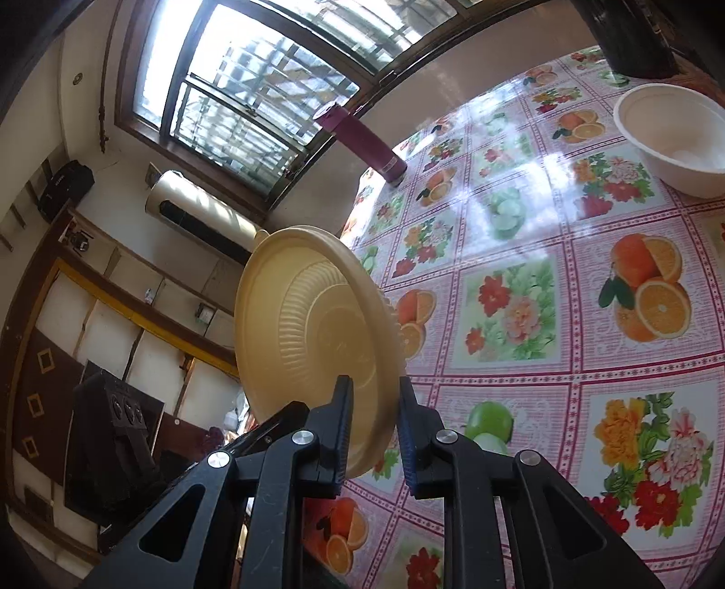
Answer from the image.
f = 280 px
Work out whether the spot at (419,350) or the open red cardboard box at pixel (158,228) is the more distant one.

No open red cardboard box in this image

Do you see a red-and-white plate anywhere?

No

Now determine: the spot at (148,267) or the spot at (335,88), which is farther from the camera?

spot at (148,267)

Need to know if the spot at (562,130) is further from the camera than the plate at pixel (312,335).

Yes

